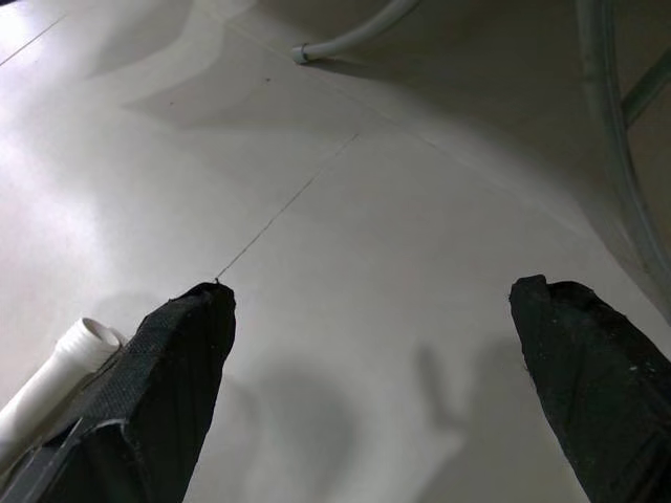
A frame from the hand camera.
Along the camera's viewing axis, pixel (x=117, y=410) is six centimetres out.
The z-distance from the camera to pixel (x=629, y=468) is six centimetres.
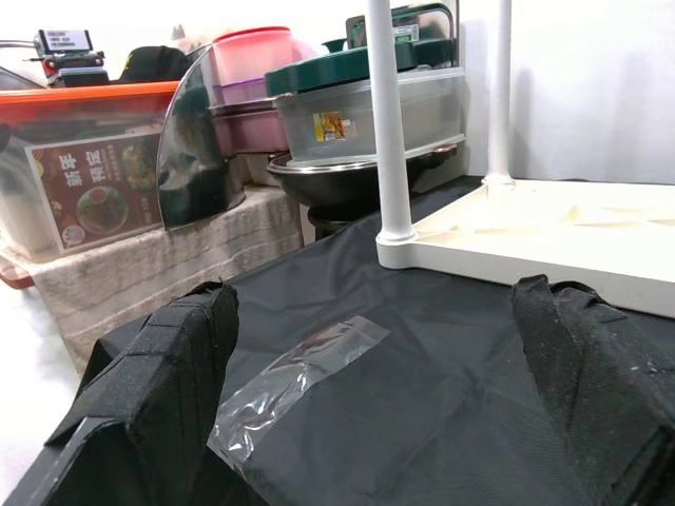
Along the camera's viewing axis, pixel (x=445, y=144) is eighty-three centimetres out.
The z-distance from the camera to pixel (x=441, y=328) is forty centimetres.
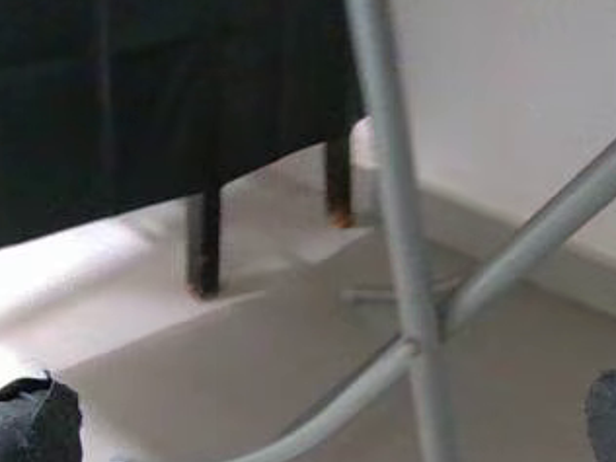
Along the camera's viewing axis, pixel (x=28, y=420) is eight centimetres out.
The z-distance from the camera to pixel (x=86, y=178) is seventy-five centimetres.
